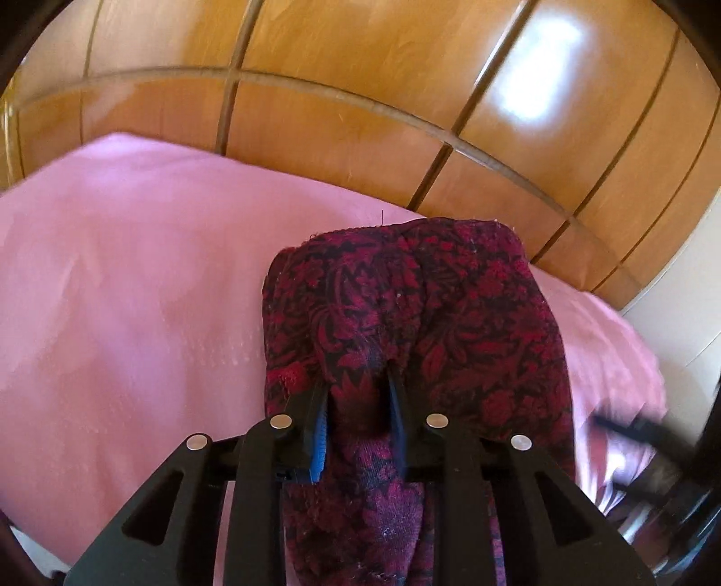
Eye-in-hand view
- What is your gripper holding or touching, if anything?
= The gripper's fingers are pinching a dark red and black patterned cloth.
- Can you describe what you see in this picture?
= A dark red and black patterned cloth is between black gripper fingers above a pink-covered surface, with glossy brown wooden panels behind it and a pale wall at the right.
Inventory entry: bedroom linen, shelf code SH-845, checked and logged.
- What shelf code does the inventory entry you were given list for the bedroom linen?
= SH-845
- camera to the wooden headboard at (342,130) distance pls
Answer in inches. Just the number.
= 15.5
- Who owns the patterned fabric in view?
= Can't tell from the photo.
